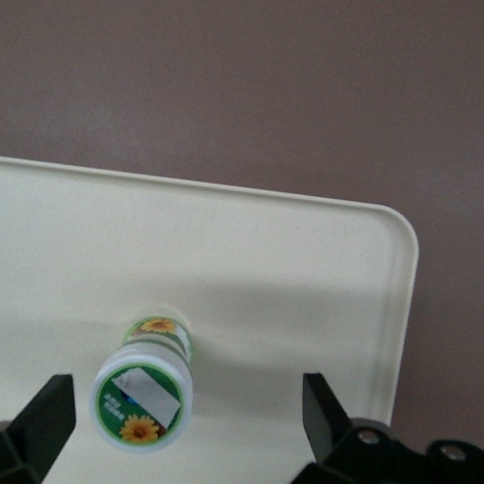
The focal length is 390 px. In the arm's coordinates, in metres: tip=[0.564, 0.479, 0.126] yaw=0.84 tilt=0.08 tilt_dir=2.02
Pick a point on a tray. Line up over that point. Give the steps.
Tray: pixel (24, 263)
Where the gripper would land: (197, 305)
Offset right in the image: about -0.126 m
Offset up in the image: about 0.034 m
Image right, in the arm's axes = (cos(yaw), sin(yaw)) = (cos(0.84), sin(0.84)) = (0.667, 0.745)
Image up, in the arm's axes = (-sin(yaw), cos(yaw)) = (-0.745, 0.667)
Move = offset right * image right + offset up * image up = -0.126 * (0.667, 0.745) + 0.034 * (-0.745, 0.667) = (-0.109, -0.071) m
Goal = tip + move = (0.564, 0.479) + (-0.109, -0.071) = (0.455, 0.408) m
Length of the move = sqrt((-0.109)^2 + (-0.071)^2) = 0.130 m
Already lined up (within 0.02 m)? 0.130 >= 0.02, so no
